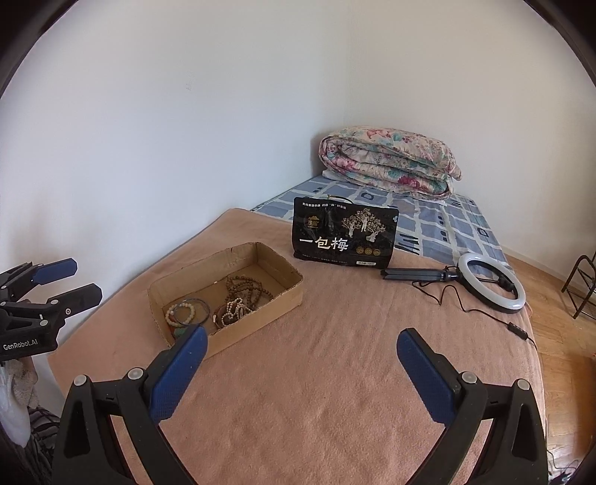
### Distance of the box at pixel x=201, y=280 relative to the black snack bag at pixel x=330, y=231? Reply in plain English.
Approximately 300 mm.

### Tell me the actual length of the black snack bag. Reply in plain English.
235 mm, roughly.

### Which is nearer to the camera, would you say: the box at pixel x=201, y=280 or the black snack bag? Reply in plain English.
The box.

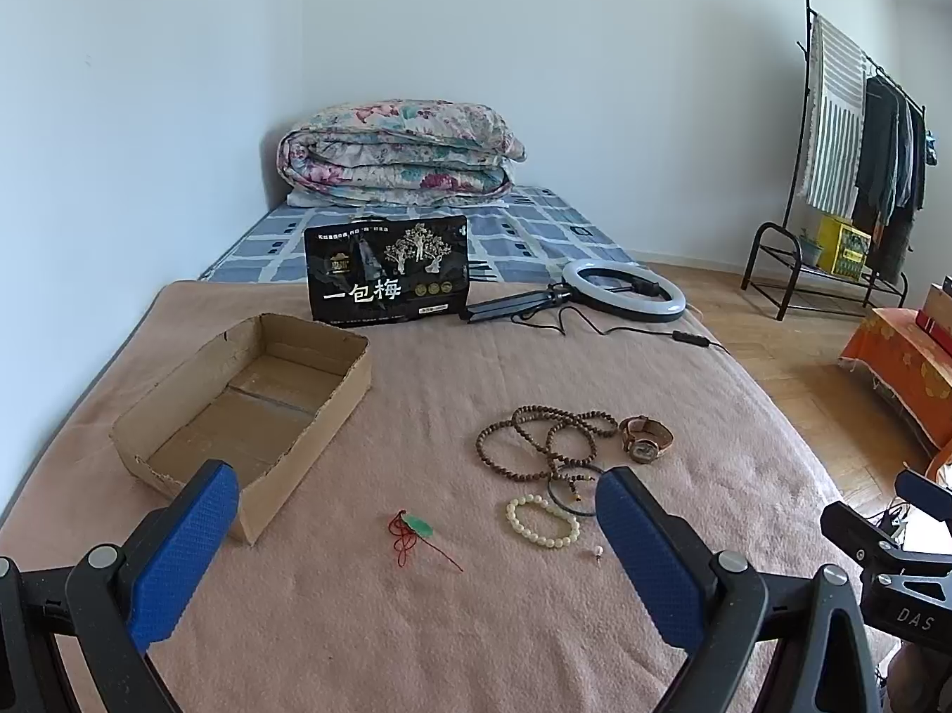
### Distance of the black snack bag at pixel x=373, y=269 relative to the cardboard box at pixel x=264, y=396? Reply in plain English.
Approximately 239 mm.

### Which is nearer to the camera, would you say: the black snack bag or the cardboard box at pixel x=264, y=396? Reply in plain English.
The cardboard box.

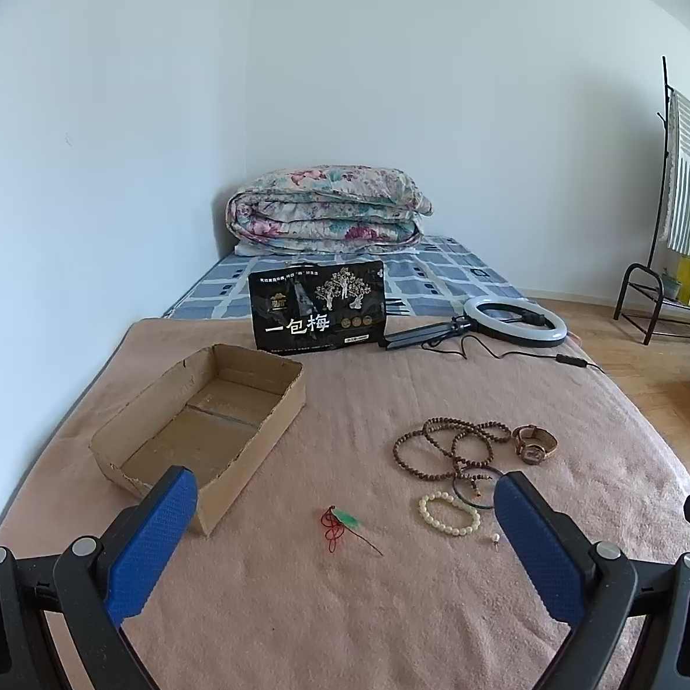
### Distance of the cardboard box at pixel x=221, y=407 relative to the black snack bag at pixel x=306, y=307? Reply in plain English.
Approximately 226 mm.

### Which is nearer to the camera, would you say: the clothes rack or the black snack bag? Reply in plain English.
The black snack bag.

